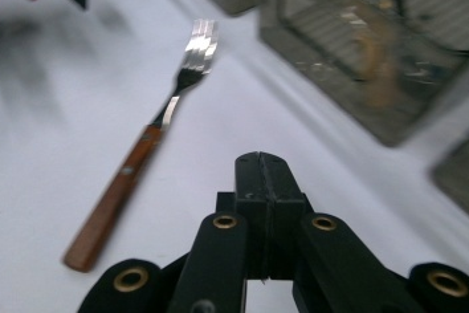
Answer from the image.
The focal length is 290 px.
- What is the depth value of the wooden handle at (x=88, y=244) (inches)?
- Depth: 6.2 in.
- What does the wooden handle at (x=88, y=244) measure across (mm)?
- About 14 mm, judging by the image.
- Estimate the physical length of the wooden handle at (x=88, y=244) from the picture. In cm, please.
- I'd say 9.6 cm.
